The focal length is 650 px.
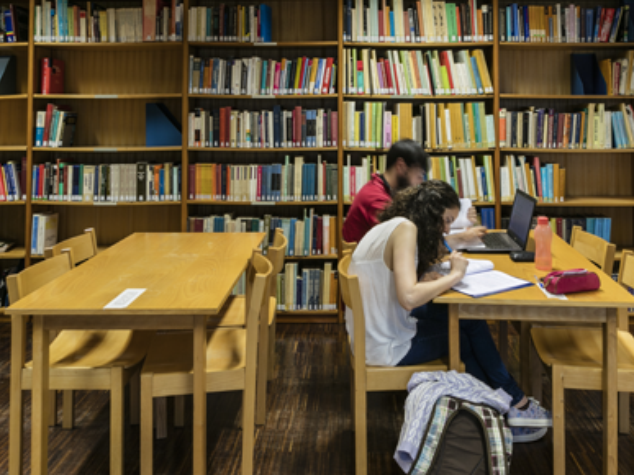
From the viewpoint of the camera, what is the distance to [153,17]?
4399mm

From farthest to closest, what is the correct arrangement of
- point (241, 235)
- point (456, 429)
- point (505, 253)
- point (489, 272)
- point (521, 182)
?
point (521, 182)
point (241, 235)
point (505, 253)
point (489, 272)
point (456, 429)

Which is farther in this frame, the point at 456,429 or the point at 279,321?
the point at 279,321

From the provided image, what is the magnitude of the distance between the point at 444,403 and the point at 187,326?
81cm

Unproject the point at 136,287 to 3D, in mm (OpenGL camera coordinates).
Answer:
(-597, -167, -2223)

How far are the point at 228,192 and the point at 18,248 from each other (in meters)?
1.60

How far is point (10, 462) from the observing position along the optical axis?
2.15 metres

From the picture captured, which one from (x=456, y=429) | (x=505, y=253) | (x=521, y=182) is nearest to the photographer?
(x=456, y=429)

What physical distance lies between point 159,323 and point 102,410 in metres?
1.22

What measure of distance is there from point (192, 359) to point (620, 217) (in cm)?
358

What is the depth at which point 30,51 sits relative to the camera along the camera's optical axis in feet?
14.6

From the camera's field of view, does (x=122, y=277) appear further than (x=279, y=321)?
No

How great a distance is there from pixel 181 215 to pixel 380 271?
9.22 feet

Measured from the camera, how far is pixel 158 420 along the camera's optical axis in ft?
8.87

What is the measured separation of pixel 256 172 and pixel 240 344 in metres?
2.16

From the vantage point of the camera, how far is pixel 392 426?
8.86 ft

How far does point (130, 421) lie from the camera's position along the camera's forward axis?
2.84m

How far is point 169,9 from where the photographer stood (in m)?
4.42

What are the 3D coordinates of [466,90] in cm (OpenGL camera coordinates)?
(100, 98, -426)

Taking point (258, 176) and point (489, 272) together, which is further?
point (258, 176)

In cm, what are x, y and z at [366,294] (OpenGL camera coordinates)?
(17, -19, -220)

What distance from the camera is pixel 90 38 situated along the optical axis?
448cm

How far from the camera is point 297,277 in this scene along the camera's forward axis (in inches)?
175
